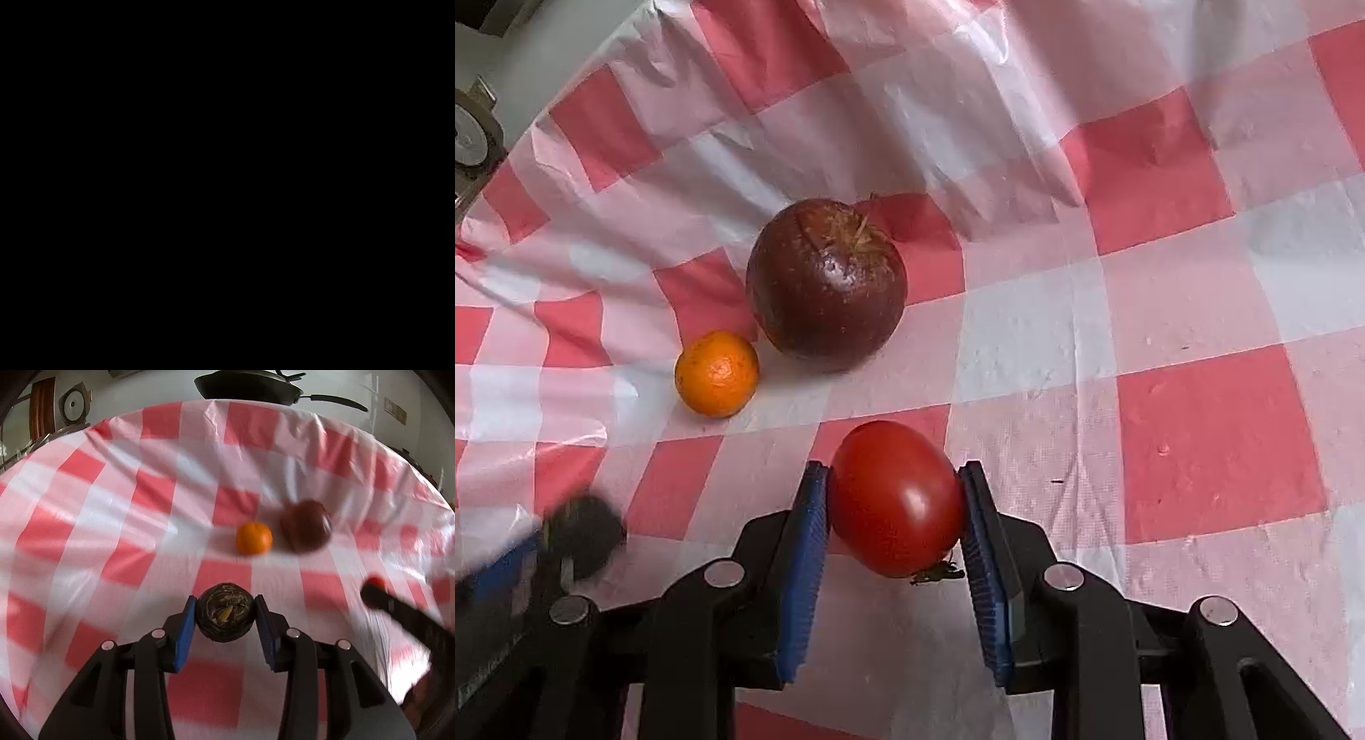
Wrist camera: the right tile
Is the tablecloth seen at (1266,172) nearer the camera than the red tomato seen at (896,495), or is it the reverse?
The closer one is the red tomato.
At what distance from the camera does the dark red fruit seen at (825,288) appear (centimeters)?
Its depth is about 18 cm.
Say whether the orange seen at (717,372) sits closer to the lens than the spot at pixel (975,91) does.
No
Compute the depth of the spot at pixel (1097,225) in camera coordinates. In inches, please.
Estimated at 7 in.
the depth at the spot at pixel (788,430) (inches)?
I'd say 8 in.
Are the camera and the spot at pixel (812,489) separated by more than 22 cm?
No
